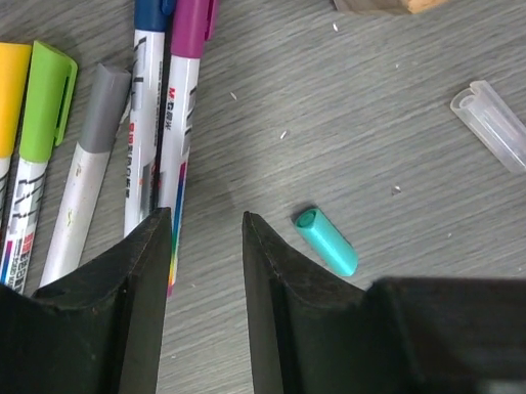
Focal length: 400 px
How wide is the teal cap at (314,226), for grasping purposes? Roughly is fine. Answer: Roughly 1 cm.
longest dimension the teal cap at (314,226)
Roughly is fine. Answer: Roughly 3 cm.
From the camera, how far is the small pale translucent pen cap at (478,105)? Roughly is fine. Answer: Roughly 15 cm.
